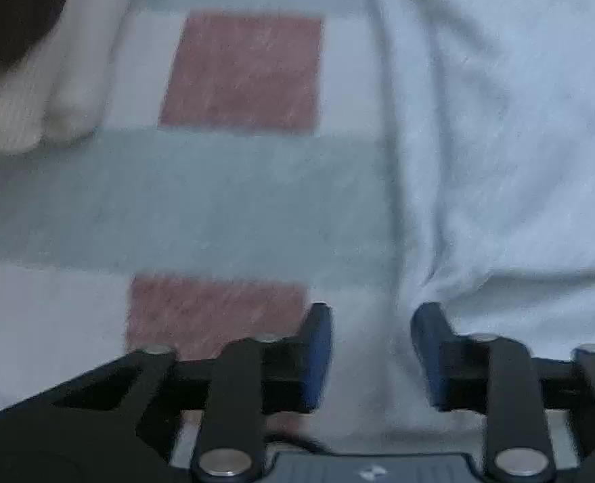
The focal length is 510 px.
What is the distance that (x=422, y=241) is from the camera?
0.194 meters

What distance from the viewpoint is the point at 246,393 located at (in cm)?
8.5

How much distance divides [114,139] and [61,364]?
10.1 centimetres

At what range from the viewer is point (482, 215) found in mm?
194

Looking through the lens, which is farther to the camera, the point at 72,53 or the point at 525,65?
the point at 525,65

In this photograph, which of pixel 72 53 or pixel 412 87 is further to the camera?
pixel 412 87

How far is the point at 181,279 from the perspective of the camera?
0.199 m

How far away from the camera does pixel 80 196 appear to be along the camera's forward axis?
0.208m

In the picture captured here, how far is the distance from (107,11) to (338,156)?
0.412ft

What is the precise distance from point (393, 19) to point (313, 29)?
0.139 ft

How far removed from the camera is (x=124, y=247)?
20.2 cm

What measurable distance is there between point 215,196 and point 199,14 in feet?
0.344

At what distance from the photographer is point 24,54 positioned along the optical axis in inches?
5.83

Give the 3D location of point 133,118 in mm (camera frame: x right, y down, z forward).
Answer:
(-77, -56, 221)

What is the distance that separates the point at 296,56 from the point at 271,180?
0.223 ft

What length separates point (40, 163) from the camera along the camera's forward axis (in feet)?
0.693

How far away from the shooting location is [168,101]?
8.85 inches

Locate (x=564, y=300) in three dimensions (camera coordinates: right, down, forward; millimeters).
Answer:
(107, 26, 185)

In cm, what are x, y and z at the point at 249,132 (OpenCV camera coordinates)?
(-2.2, -4.8, 22.1)

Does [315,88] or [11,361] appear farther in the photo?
[315,88]

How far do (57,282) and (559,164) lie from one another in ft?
0.747
